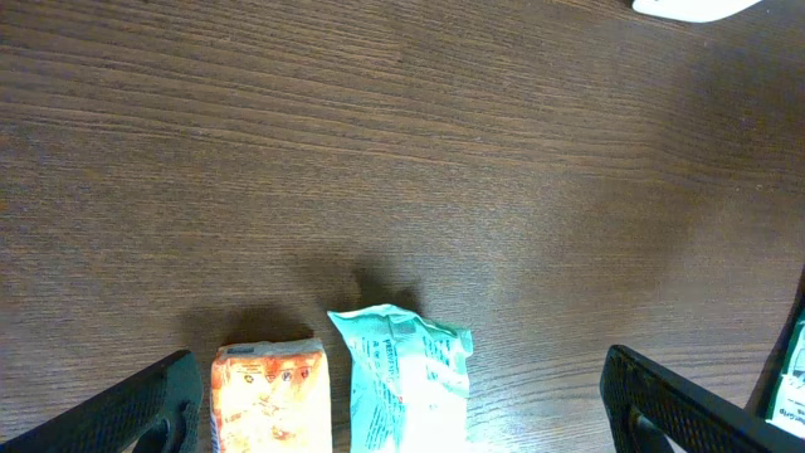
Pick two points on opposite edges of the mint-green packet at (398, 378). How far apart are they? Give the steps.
Actual size ≈ 6.0 cm
Endpoints: (352, 378), (467, 378)
Apparent size = 467 - 352 = 115 px
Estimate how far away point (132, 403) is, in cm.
7.2
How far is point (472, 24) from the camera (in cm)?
23.4
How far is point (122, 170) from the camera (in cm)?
18.3
